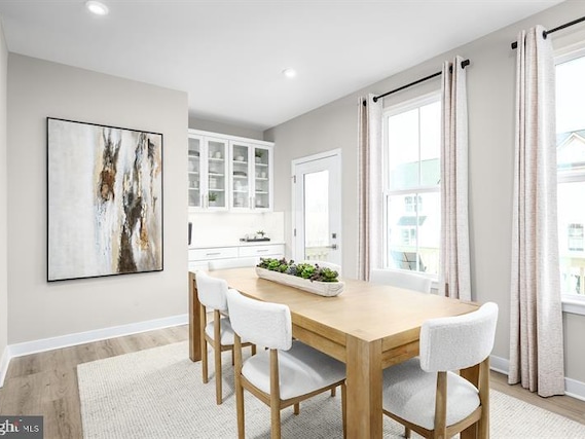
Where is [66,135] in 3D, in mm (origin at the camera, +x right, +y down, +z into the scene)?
(-2127, -794, 3266)

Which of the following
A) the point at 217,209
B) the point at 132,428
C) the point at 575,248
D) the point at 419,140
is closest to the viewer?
the point at 132,428

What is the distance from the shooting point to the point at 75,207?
3304 millimetres

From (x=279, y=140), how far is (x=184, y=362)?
11.5 feet

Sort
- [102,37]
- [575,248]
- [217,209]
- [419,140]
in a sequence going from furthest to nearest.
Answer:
[217,209] > [419,140] > [102,37] > [575,248]

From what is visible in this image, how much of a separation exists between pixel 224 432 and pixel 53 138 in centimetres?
296

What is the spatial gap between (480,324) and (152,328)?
343cm

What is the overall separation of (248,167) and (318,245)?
5.42 feet

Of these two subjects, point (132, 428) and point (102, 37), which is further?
point (102, 37)

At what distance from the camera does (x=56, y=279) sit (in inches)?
127

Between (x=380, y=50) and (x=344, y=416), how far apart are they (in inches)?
112

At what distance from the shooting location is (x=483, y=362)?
55.7 inches

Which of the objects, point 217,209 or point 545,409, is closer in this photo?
point 545,409

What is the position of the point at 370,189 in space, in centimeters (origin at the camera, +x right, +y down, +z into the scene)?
(84, -32, 361)

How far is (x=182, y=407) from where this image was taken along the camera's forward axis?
2.19 metres

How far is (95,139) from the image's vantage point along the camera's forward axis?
3.40m

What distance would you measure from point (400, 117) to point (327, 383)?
2830mm

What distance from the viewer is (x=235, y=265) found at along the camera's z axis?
3301 millimetres

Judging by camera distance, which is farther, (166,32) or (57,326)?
(57,326)

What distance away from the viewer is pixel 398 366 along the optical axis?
1625mm

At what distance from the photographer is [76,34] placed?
2.77m

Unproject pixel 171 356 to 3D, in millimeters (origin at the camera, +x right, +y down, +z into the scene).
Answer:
(-1063, 1201, 3021)

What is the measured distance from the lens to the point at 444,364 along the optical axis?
123 cm
